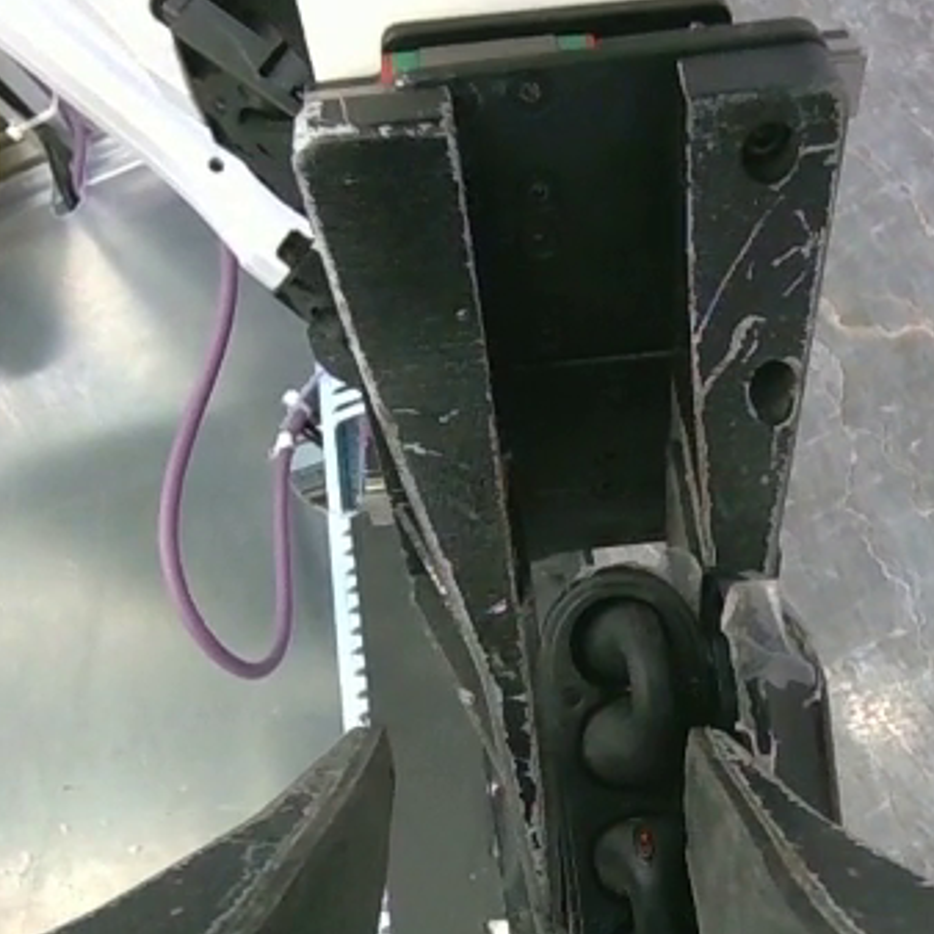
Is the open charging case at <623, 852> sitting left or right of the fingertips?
right
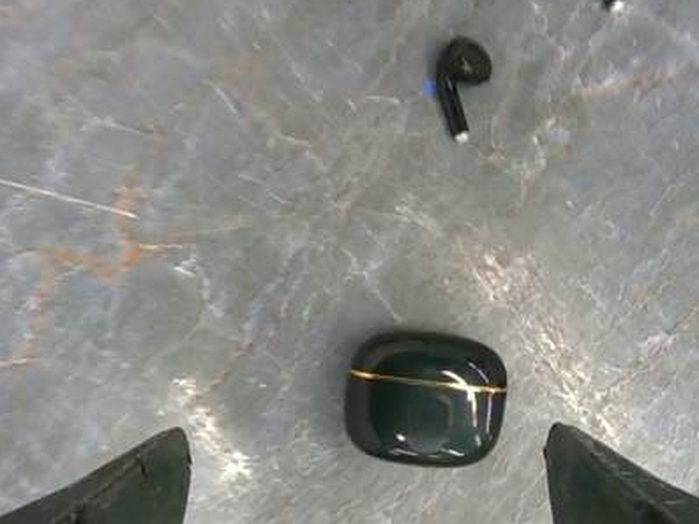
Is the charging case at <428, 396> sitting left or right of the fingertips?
right
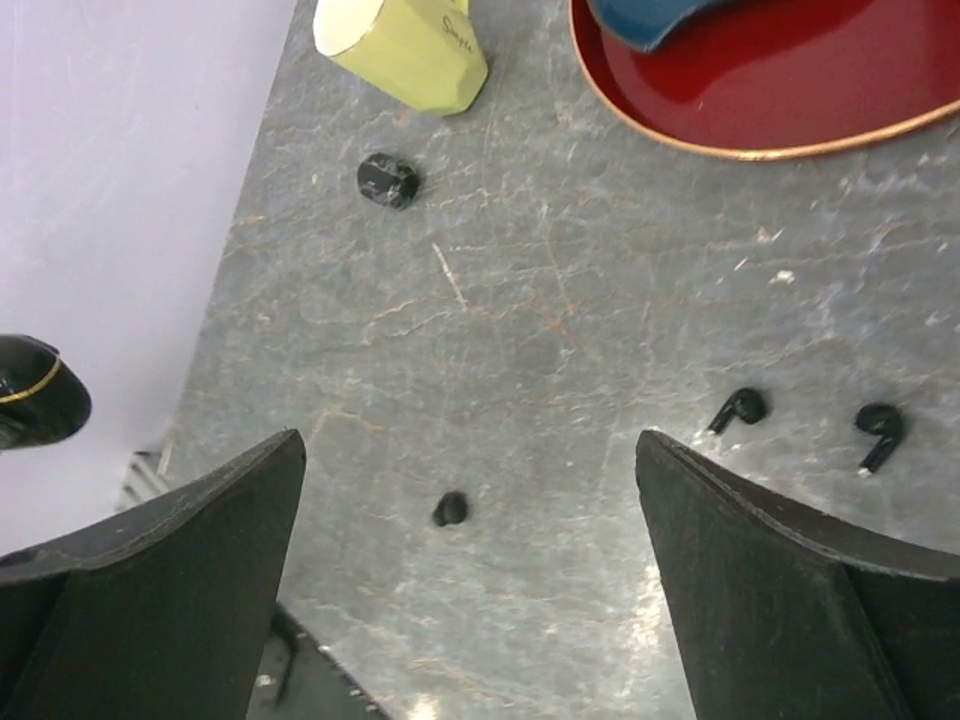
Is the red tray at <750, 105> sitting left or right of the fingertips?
right
